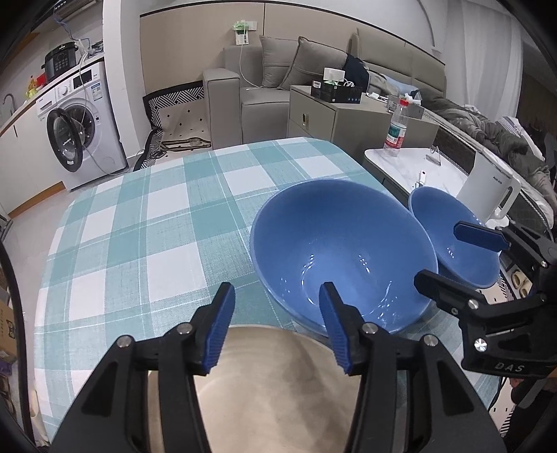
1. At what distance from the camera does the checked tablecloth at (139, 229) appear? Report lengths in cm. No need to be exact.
It's 29 centimeters away.
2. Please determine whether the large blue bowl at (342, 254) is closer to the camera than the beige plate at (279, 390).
no
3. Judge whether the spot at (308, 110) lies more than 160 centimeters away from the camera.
no
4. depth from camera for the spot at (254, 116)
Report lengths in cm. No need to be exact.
The camera is 112 centimeters from the spot at (254, 116).
